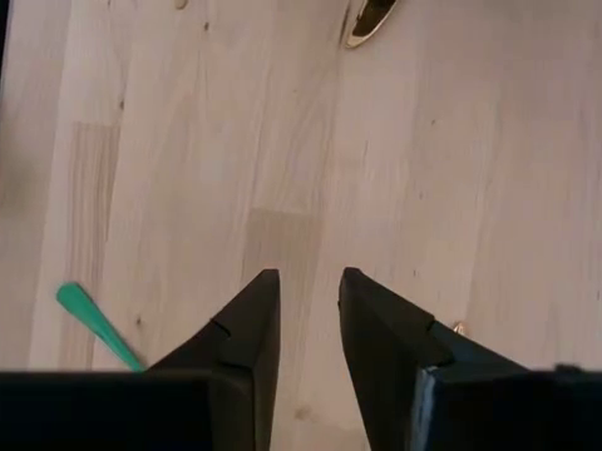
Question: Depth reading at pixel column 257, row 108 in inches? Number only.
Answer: 10.2

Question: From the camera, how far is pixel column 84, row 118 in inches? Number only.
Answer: 10.4

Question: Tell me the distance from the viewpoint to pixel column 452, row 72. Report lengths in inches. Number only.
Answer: 9.9

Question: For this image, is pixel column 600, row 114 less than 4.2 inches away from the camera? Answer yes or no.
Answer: No.

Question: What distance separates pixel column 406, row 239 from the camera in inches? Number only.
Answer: 10.0

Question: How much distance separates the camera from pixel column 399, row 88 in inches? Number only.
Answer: 10.0

